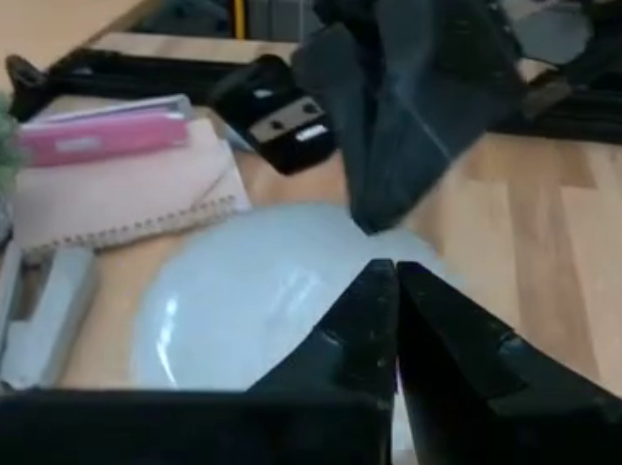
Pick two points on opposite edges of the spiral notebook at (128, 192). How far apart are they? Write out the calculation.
Actual span ≈ 18.1 cm
Opposite edges: (14, 227), (232, 162)
Span in the image = √((232 − 14)² + (227 − 162)²) = 227 px
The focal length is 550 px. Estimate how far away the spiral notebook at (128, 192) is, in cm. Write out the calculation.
Depth = focal length × actual span ÷ span in the image = 550 × 18.1 ÷ 227 = 43.9 cm
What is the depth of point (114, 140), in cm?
49.2
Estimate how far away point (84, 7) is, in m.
0.88
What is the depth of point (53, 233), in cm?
41.6
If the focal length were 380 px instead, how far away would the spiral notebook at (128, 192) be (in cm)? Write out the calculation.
Depth = focal length × actual span ÷ span in the image = 380 × 18.1 ÷ 227 = 30.3 cm
